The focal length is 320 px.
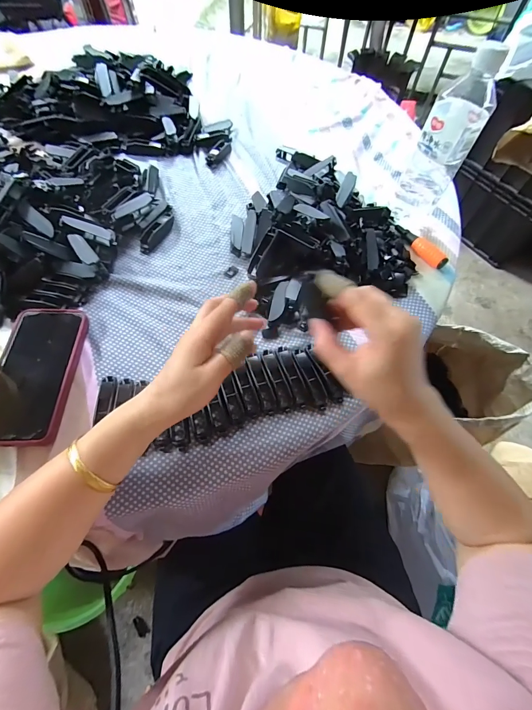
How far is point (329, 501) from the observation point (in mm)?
631

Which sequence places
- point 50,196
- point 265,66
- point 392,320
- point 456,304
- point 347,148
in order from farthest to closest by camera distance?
point 456,304, point 265,66, point 347,148, point 50,196, point 392,320

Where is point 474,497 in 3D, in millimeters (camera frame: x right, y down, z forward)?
(187, 127, 285)

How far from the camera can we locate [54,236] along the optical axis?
40.6 centimetres

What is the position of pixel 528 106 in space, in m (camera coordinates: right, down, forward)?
(1.099, -1.039, 1.336)

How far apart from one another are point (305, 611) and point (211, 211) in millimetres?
531

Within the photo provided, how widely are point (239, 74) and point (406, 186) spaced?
530mm

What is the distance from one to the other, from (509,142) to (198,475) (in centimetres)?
157.2

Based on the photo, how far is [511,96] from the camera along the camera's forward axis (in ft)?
4.533

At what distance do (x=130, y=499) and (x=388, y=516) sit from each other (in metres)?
0.982

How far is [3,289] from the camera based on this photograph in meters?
0.389

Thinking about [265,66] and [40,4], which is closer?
[265,66]

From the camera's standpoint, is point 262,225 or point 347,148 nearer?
point 262,225

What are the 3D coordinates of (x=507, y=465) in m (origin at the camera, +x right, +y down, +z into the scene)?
(0.740, 0.338, 0.979)

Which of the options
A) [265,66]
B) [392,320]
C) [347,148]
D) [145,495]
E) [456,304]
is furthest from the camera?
[456,304]

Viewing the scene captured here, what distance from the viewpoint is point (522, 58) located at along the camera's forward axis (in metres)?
1.190

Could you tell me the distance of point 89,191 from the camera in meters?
0.481

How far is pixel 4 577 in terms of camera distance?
23.8cm

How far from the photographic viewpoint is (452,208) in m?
0.549

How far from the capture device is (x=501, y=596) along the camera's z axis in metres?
0.245

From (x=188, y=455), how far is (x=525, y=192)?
1.830 meters

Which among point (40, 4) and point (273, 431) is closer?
point (273, 431)

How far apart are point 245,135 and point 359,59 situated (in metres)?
2.085
